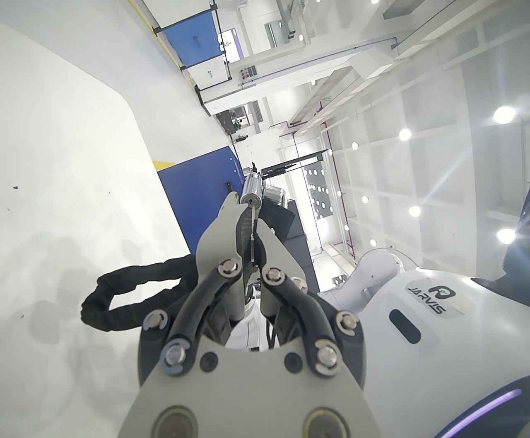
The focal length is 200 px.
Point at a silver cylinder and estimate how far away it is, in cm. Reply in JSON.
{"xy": [253, 189], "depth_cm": 14.4}
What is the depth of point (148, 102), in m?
2.136
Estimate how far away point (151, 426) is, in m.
0.044
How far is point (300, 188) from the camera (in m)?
7.141
